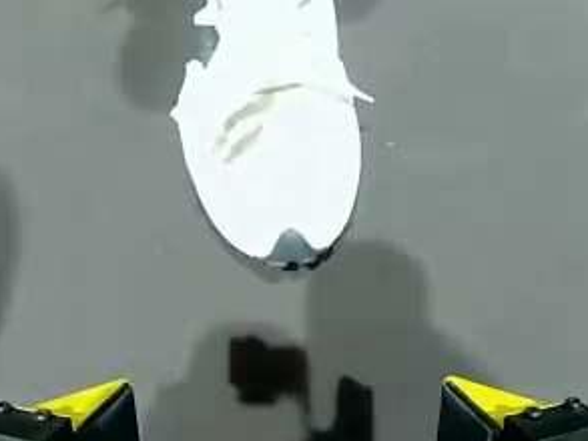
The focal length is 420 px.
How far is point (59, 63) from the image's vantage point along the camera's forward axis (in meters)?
0.301

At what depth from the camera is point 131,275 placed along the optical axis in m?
0.256

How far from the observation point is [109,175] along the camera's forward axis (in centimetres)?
27.4

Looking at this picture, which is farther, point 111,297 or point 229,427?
point 111,297

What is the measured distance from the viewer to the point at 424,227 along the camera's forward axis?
0.263 meters

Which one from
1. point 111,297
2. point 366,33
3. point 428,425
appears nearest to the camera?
point 428,425

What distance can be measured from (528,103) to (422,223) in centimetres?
14.0

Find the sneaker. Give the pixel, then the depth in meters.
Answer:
[269, 115], 0.238 meters

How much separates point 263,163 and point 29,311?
191 mm

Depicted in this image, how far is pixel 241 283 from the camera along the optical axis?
10.02 inches

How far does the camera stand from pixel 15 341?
0.243m

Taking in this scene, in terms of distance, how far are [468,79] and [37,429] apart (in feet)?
1.074

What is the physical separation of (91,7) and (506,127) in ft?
1.185

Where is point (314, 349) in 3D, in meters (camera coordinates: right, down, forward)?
(0.012, 0.076, 0.244)

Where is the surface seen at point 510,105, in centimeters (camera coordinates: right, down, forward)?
(16.5, -8.9, 28.7)

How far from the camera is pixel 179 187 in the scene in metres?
0.271

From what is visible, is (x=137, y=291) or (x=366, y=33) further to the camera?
(x=366, y=33)

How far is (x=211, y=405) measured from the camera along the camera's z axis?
235 mm
